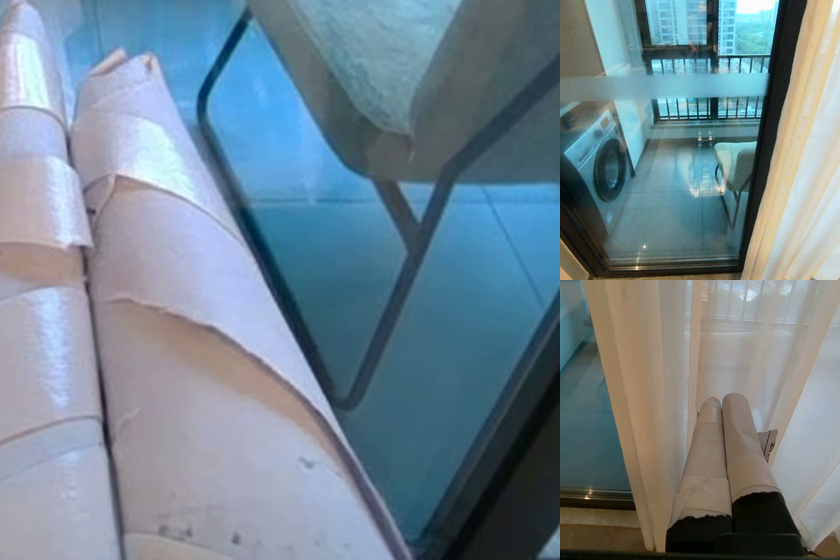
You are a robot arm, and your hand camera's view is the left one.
Where along the depth axis is the point at (146, 9), counting from the camera in centimetres?

It's roughly 67.7 centimetres from the lens.

Is the point at (309, 224) more than 200 centimetres from where the picture was taken?

Nope.

Estimate depth: the point at (205, 16). I need it in centimetres.

68.9 centimetres.

I'm wondering how far the point at (205, 16) is from the point at (309, 224). I need it in centimetres.

~21.0 centimetres

How far apart, point to point, are the point at (229, 126) and the point at (146, 9) in centimetres?

approx 11.6 centimetres

What depth would a depth sensor at the camera report for the point at (522, 498) in centimetres?

Approximately 111.5 centimetres.

How far does the point at (229, 126) lie from the point of view of this shot in centimetres?

About 76.2 centimetres from the camera.

